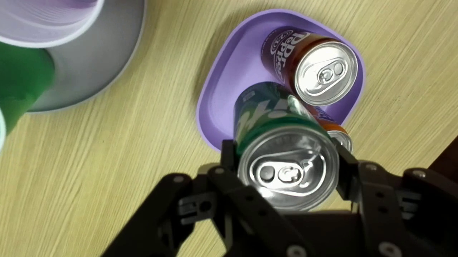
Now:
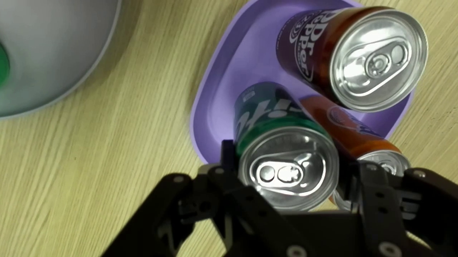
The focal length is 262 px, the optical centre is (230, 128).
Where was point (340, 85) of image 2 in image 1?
[301, 88]
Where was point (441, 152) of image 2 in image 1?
[389, 131]
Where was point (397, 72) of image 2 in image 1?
[339, 79]
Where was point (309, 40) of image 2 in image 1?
[283, 56]
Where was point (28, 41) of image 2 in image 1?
[69, 52]
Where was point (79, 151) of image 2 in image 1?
[107, 136]
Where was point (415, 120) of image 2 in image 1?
[369, 107]
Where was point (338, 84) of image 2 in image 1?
[300, 87]
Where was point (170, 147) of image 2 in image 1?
[178, 131]
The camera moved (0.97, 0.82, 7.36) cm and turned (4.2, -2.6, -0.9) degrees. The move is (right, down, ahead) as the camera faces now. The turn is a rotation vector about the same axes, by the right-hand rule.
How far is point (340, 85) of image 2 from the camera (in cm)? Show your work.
Match in image 1: (301, 88)
Lens distortion: small
With the camera's turn undone = (301, 88) rotated by (-4.2, 2.6, 0.9) degrees = (314, 108)
Parallax in x = 314 - 340 = -26 px
Pixels from centre = 314 - 230 = 84 px
Depth = (focal length · move right - pixels from centre · move ahead) / parallax = (262 · 0.97 - 84 · 7.36) / (-26) = (254.14 - 618.24) / (-26) = -364.1 / (-26) = 14.0 cm
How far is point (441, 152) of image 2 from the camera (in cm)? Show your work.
Match in image 1: (389, 131)
Lens distortion: small
With the camera's turn undone = (389, 131) rotated by (-4.2, 2.6, 0.9) degrees = (406, 153)
Parallax in x = 406 - 441 = -35 px
Pixels from centre = 406 - 230 = 176 px
Depth = (focal length · move right - pixels from centre · move ahead) / parallax = (262 · 0.97 - 176 · 7.36) / (-35) = (254.14 - 1295.36) / (-35) = -1041.22 / (-35) = 29.7 cm
